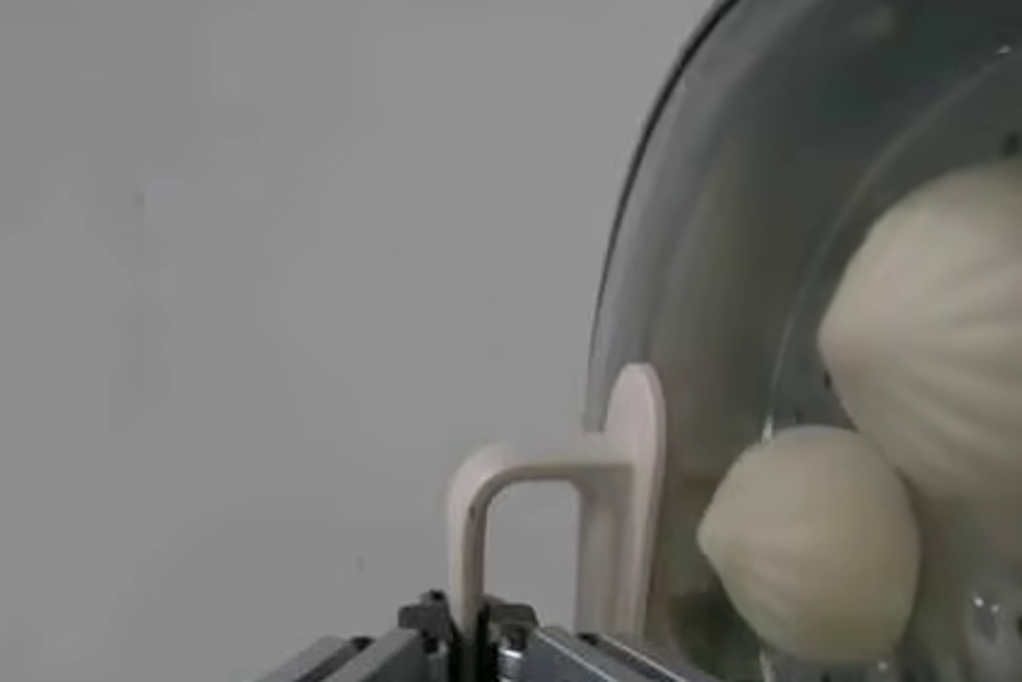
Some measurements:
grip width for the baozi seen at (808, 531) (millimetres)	60
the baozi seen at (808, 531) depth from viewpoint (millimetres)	236
